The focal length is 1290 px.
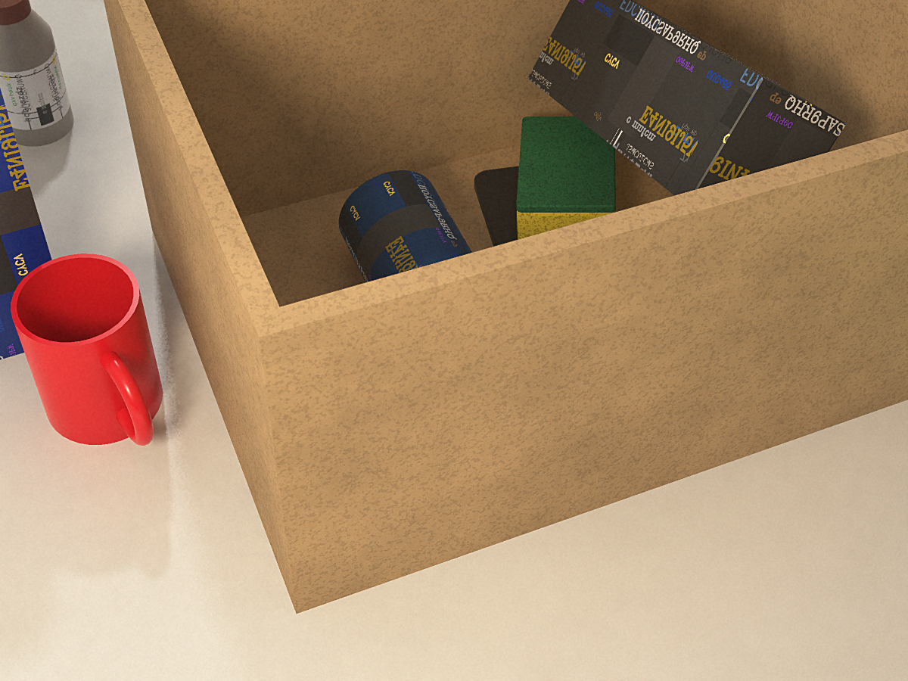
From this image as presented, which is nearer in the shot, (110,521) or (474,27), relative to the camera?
(110,521)

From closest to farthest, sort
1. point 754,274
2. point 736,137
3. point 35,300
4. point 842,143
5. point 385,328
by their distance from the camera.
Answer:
point 385,328
point 754,274
point 736,137
point 35,300
point 842,143

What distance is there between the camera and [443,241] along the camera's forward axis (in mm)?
750

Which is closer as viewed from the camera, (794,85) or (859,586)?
(859,586)

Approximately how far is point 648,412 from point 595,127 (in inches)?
7.43

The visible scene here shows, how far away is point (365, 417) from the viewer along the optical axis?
564mm

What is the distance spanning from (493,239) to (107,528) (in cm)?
30.3

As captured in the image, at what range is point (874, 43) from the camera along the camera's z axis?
28.17 inches

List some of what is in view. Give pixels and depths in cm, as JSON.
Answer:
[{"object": "sponge", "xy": [562, 175], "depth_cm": 81.9}, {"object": "mug", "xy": [95, 363], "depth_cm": 68.0}]

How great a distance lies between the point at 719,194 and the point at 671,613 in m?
0.235

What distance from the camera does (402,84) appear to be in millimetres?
820

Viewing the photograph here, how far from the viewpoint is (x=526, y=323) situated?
56.1 centimetres

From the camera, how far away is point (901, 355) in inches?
28.49

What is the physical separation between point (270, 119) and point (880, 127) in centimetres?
36.2

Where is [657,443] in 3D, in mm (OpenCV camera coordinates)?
(108, 55, 686)

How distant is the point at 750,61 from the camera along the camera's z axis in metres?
0.838

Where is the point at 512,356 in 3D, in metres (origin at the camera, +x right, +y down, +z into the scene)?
(0.026, 0.007, 0.575)

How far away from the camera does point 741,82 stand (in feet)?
2.159
